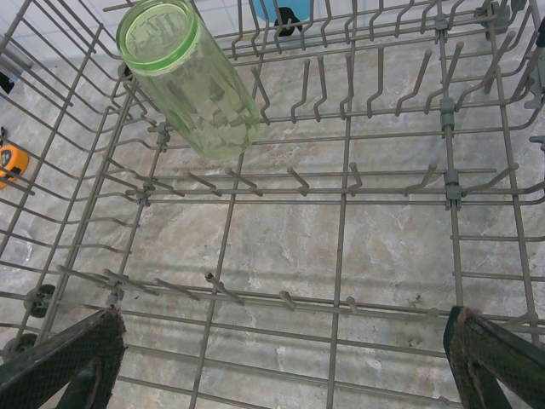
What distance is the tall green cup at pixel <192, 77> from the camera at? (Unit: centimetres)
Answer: about 23.4 cm
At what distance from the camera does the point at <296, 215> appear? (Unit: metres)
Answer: about 0.342 m
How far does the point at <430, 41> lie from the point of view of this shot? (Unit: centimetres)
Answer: about 38.4 cm
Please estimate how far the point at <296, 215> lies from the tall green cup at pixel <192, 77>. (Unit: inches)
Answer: about 6.6 in
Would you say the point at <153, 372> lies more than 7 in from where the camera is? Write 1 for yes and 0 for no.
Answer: 1
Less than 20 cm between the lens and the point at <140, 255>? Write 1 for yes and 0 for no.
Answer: 0
